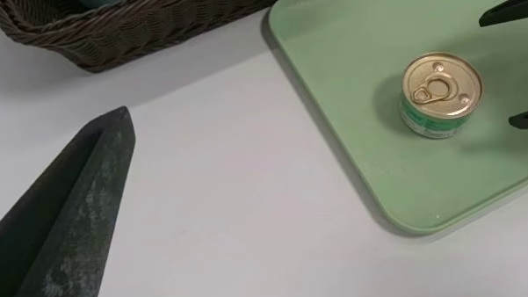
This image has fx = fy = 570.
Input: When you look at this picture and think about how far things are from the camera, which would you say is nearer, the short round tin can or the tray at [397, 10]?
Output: the short round tin can
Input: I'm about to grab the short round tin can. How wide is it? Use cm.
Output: 6.3 cm
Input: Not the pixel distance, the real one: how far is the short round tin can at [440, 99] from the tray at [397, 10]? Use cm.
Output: 13.2 cm
